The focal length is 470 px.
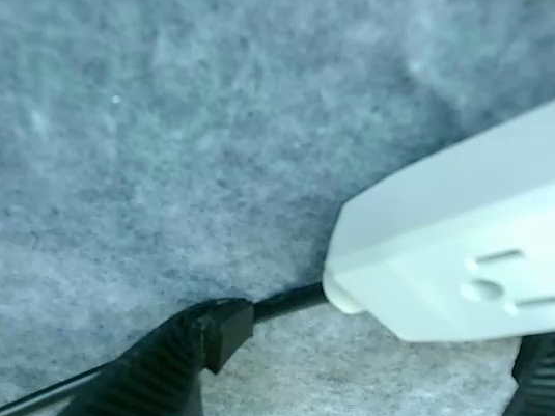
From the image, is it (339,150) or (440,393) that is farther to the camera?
(440,393)

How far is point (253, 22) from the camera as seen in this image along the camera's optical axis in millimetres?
68

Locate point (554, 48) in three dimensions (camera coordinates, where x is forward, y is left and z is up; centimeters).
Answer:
(6.7, -4.0, 2.3)

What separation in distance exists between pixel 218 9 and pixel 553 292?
0.061 m

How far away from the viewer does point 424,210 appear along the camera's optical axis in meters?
0.066

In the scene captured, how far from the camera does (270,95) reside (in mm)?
74

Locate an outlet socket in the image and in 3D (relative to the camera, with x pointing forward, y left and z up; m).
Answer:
(472, 242), at (0.061, -0.025, -0.004)

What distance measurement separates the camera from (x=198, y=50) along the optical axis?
0.071 meters

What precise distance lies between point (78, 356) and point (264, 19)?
3.89 inches

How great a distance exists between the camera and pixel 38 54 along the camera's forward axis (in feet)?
0.242

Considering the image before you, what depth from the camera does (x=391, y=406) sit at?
0.405 ft

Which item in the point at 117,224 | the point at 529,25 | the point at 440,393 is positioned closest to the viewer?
the point at 529,25

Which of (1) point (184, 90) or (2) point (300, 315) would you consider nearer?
(1) point (184, 90)

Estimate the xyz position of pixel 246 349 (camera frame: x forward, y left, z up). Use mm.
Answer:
(114, 8, -35)

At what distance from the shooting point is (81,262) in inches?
3.99

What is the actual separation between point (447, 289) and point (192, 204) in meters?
0.048

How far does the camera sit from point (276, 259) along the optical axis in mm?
96

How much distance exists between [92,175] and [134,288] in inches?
1.18
